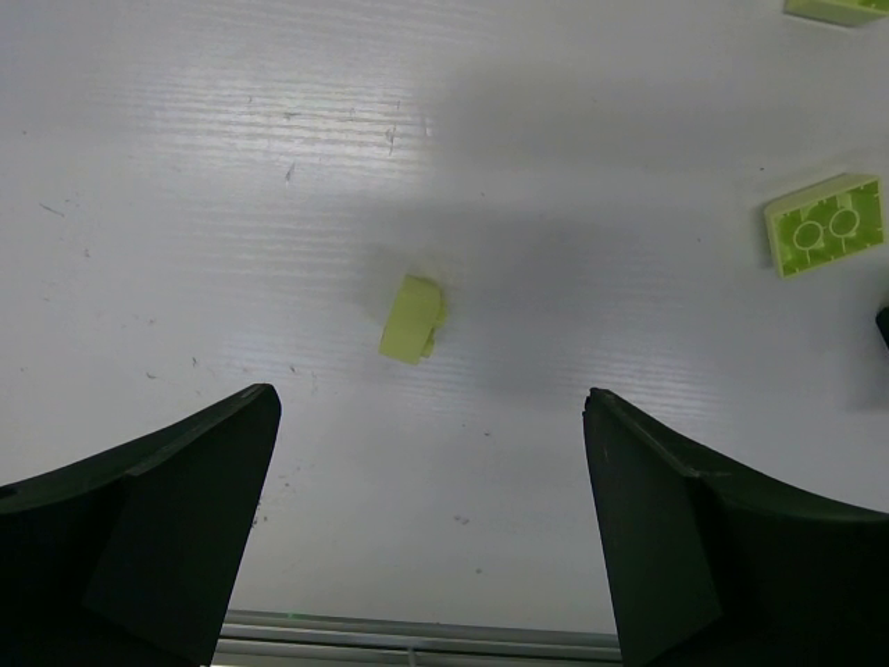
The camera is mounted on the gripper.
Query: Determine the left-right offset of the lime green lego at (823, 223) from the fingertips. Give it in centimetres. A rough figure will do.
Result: It's 17 cm right.
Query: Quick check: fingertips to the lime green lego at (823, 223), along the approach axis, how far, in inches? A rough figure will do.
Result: Approximately 4 in.
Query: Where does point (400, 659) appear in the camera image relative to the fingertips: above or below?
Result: Point (400, 659) appears below the fingertips in the camera image.
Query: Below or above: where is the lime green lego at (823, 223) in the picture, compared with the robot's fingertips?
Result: The lime green lego at (823, 223) appears above the robot's fingertips in the picture.
